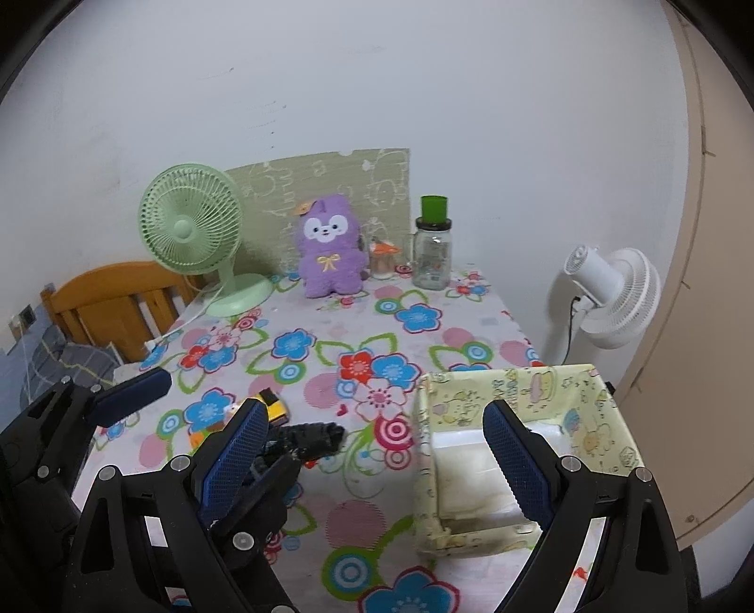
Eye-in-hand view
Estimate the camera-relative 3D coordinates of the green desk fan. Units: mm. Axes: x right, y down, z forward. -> (-313, -192, 391)
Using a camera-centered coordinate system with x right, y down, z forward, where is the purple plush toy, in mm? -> (-87, -115, 566)
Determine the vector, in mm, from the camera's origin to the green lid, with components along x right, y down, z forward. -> (110, -221, 508)
